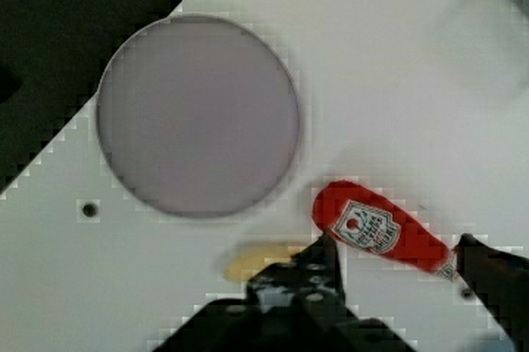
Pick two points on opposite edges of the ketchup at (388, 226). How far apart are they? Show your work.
Physical span ≈ 6.2 cm
Opposite edges: (375, 254), (399, 206)
Span in the image = √((399 − 375)² + (254 − 206)²) = 54 px
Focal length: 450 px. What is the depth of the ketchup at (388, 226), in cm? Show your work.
Distance from the camera = focal length × physical span ÷ span in the image = 450 × 6.2 ÷ 54 = 51.7 cm
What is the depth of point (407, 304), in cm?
56.4
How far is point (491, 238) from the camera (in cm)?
55.2
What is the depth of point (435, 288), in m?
0.566
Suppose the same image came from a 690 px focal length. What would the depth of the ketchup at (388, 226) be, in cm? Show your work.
Distance from the camera = focal length × physical span ÷ span in the image = 690 × 6.2 ÷ 54 = 79.2 cm
